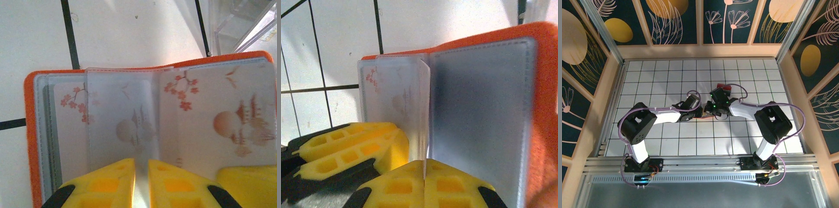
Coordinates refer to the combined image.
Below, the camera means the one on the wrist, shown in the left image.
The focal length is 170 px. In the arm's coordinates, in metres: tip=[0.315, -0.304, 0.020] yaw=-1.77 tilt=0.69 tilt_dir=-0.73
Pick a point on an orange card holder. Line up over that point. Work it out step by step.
Orange card holder: at (31, 130)
Where the gripper would land: (138, 166)
Offset right in the image ≈ -0.055 m
Offset up in the image ≈ 0.020 m
Image right, in the arm's axes = (cos(yaw), sin(yaw)) = (cos(-1.77), sin(-1.77)) = (-0.198, -0.980)
Image up, in the arm's axes = (-sin(yaw), cos(yaw)) = (0.980, -0.198)
Move = offset right × image right + offset up × image up = -0.055 × (-0.198, -0.980) + 0.020 × (0.980, -0.198) = (0.030, 0.050) m
Target = tip + move = (0.315, -0.304) + (0.030, 0.050) = (0.345, -0.254) m
Distance to move = √(0.030² + 0.050²) = 0.058 m
Lined up already (within 0.02 m)? 0.058 ≥ 0.02, so no
